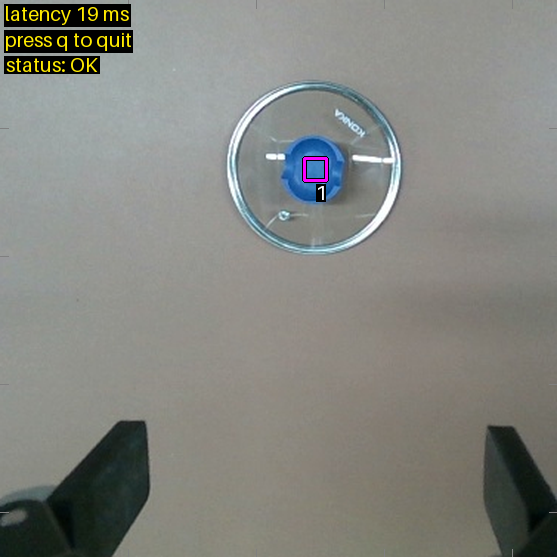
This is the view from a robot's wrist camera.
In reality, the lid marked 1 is 17.2 cm wide.
